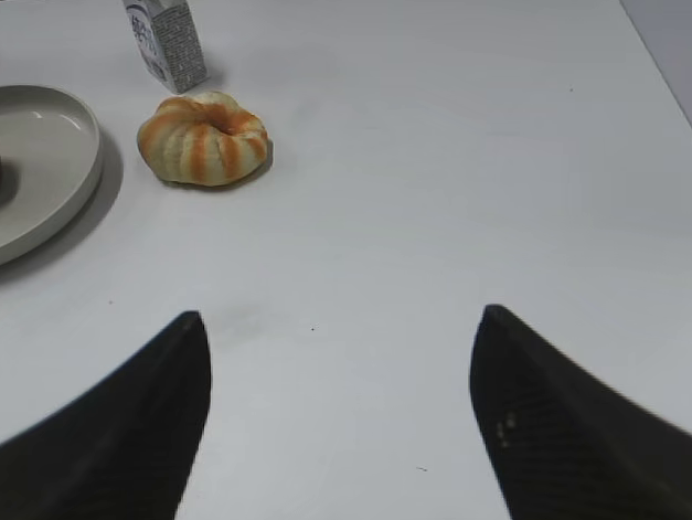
1. Please tell me the depth of pixel (140, 129) as seen from the camera. Roughly is fine.
45 centimeters
2. Depth-wise, pixel (354, 25) or pixel (333, 389): which comes first?
Pixel (333, 389)
3. Judging by depth only, is pixel (270, 65) nearer to the viewer than pixel (641, 314)? (Y/N)
N
4. Depth order question: does pixel (251, 486) come after pixel (635, 141) going away from the camera? (Y/N)
N
